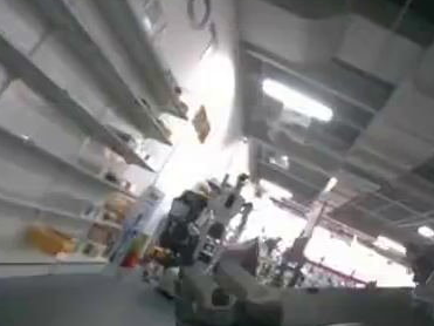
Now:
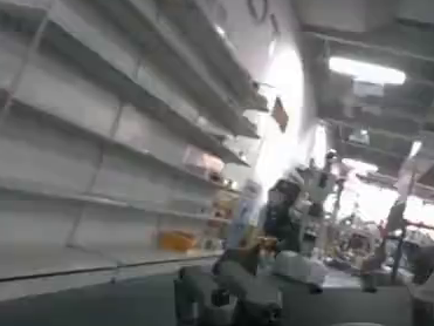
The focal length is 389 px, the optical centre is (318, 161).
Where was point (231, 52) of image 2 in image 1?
[156, 51]
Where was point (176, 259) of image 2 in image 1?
[41, 262]
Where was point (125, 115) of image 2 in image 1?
[10, 92]
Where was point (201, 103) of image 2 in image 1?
[112, 97]
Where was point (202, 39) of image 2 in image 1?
[126, 31]
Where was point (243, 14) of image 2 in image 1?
[181, 16]
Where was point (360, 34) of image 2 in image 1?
[298, 64]
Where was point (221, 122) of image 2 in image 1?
[131, 121]
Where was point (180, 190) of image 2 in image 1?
[65, 185]
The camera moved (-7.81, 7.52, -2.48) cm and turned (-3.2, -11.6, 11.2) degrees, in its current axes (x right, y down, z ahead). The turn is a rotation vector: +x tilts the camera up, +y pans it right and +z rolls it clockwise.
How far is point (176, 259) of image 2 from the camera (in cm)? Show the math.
Same point in image 1: (41, 262)
Lens distortion: small
With the camera's turn undone = (41, 262) rotated by (3.2, 11.6, -11.2) degrees = (168, 268)
Disparity in y = 268 − 259 = 9 px, too small to triangulate
Depth ≈ 321.3 cm
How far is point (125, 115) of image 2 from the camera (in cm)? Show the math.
Same point in image 1: (10, 92)
Lens distortion: too large to triangulate
Depth ≈ 241.4 cm
